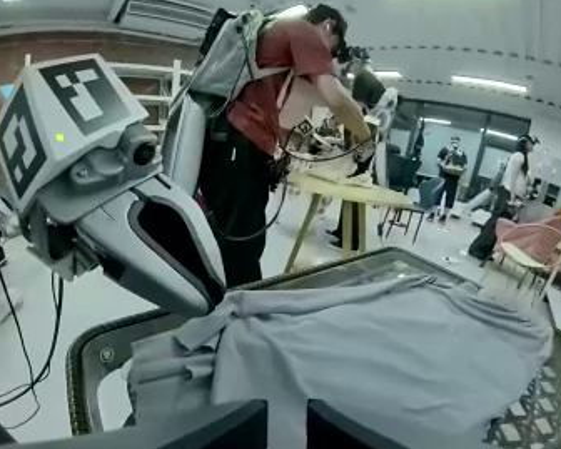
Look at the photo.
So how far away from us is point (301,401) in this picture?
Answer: 17.1 centimetres
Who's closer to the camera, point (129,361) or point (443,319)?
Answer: point (129,361)
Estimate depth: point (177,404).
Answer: 15.7 centimetres
